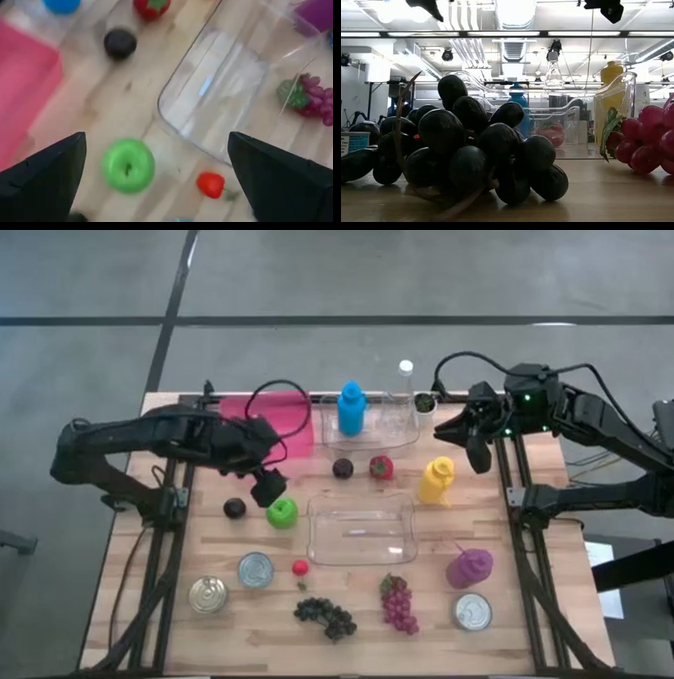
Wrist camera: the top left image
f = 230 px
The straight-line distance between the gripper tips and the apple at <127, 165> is 0.219 meters.
